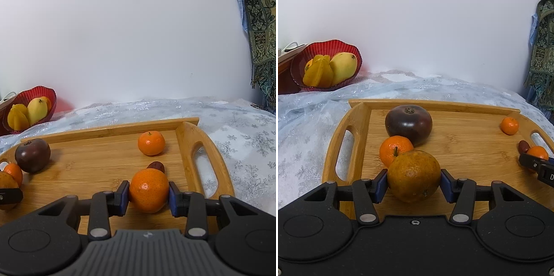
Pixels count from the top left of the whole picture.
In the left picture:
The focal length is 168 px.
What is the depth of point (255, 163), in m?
0.203
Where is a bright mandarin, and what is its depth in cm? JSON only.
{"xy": [149, 190], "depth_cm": 11.8}
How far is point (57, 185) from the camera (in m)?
0.202
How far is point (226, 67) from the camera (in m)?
0.508
